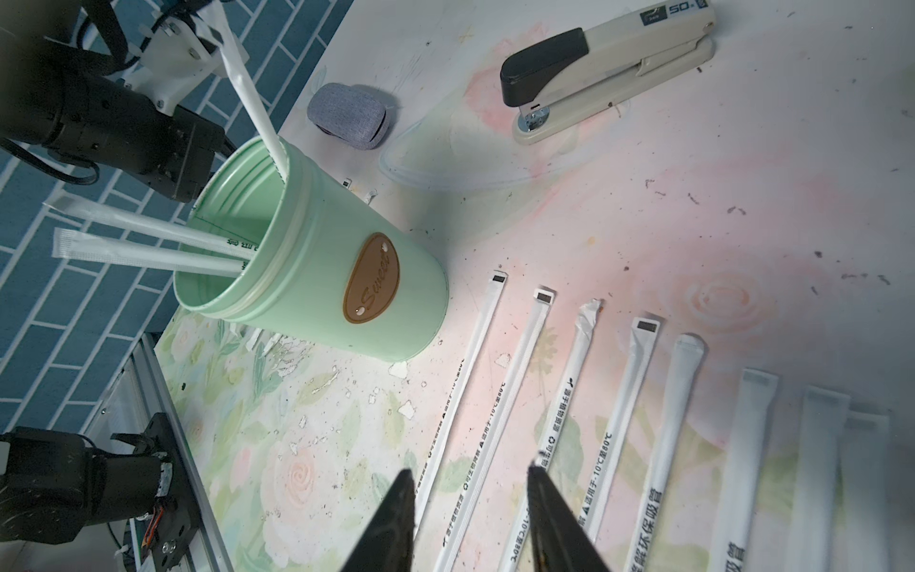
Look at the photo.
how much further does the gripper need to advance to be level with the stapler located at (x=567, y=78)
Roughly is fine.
The stapler is 0.23 m ahead.
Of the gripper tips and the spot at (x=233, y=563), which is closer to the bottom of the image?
The spot at (x=233, y=563) is closer to the bottom edge than the gripper tips.
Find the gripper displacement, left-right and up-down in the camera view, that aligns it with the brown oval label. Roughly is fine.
You'd go 0.06 m left and 0.00 m up.
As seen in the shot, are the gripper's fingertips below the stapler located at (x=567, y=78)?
Yes.
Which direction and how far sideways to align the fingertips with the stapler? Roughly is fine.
It's 0.08 m right.
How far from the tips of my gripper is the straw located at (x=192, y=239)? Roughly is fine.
roughly 0.20 m
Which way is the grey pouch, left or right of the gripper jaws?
Left, as far as I can tell.
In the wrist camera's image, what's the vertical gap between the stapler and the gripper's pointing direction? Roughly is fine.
0.12 m up in the tool frame.
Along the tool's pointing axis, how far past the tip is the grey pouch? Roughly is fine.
Roughly 0.39 m ahead of the tips.
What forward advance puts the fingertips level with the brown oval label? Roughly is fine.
0.13 m or so.
